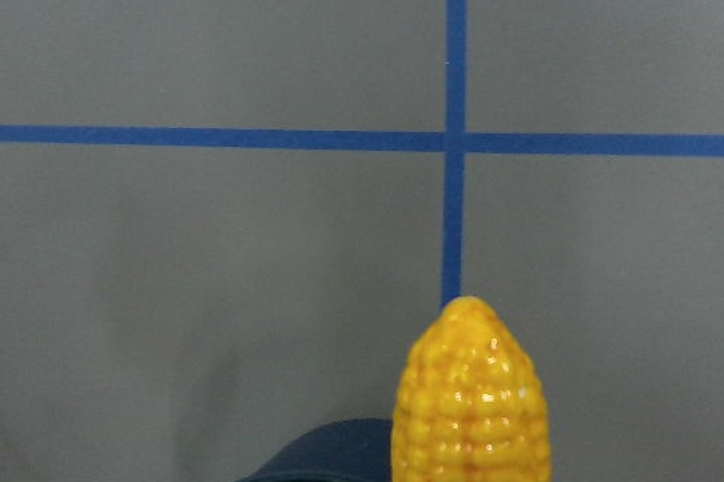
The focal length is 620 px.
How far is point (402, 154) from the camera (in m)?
0.312
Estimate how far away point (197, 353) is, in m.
0.343
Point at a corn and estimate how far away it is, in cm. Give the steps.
Pixel: (470, 422)
Opposite edges: (393, 428), (547, 428)
Size in the image = 547 - 393 = 154 px
Physical size ~ 3.3 cm
Depth = focal length * physical size / size in the image = 620 * 3.3 / 154 = 13.3 cm
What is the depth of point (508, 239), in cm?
30.2
